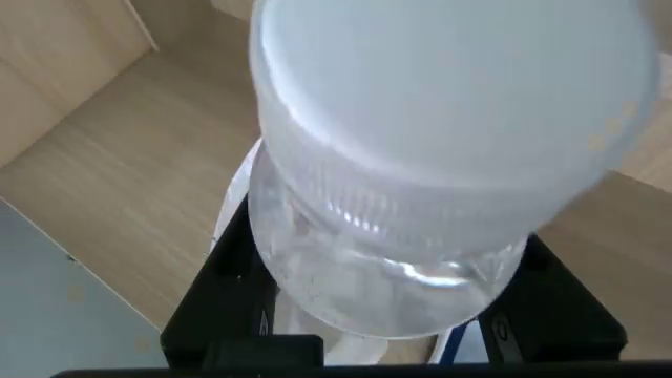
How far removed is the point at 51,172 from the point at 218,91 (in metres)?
0.274

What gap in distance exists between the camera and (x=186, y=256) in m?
0.429

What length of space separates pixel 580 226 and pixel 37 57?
30.46 inches

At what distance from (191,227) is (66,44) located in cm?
34.9

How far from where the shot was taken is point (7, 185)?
49.5 centimetres

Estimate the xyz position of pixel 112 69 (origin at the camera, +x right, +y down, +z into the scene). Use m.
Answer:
(-0.383, -0.201, 0.582)

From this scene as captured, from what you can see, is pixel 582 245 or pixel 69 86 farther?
pixel 69 86

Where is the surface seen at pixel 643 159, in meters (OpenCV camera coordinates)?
(0.381, -0.034, 0.419)

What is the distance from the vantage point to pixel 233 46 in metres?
0.612

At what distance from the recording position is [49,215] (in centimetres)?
46.8

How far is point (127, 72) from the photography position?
59.5 centimetres

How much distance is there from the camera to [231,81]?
57.1 centimetres

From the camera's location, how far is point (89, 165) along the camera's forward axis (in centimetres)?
50.5

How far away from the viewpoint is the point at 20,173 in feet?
1.655

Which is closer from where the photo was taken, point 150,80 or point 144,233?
point 144,233

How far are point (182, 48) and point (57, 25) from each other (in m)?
0.179

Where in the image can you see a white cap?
(441, 93)
